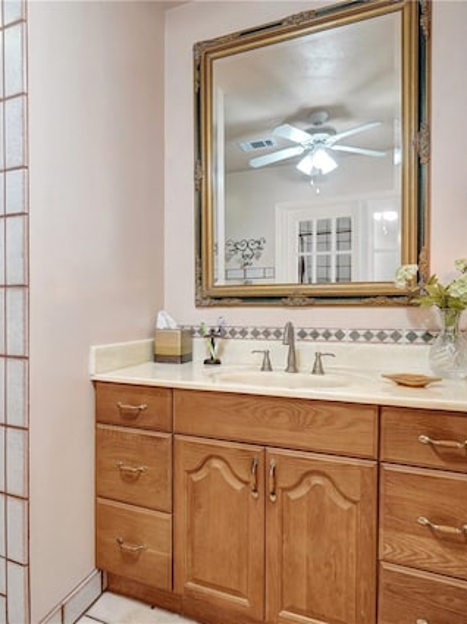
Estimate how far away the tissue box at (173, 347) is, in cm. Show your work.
Edge pixels: (152, 345), (193, 345)
True size ~ 17.4 cm
Apparent size = 193 - 152 = 41 px
Focal length ~ 400 px
Distance = focal length * true size / apparent size = 400 * 17.4 / 41 = 169.8 cm
